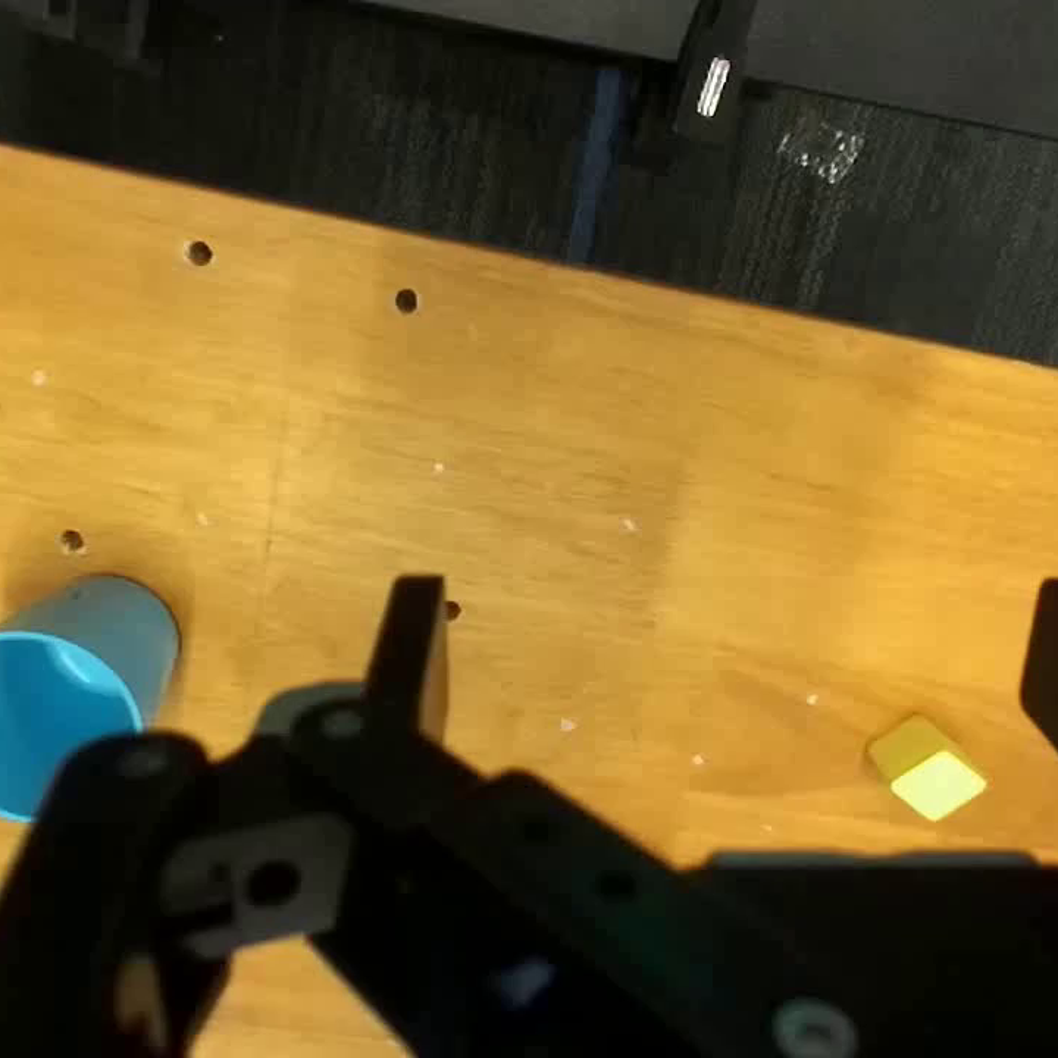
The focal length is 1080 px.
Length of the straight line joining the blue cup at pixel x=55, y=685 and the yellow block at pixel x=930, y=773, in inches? The blue cup at pixel x=55, y=685 and the yellow block at pixel x=930, y=773 sit about 14.8 inches from each other.
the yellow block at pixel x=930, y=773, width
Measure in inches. Measured across, the yellow block at pixel x=930, y=773 comes to 1.6 inches.
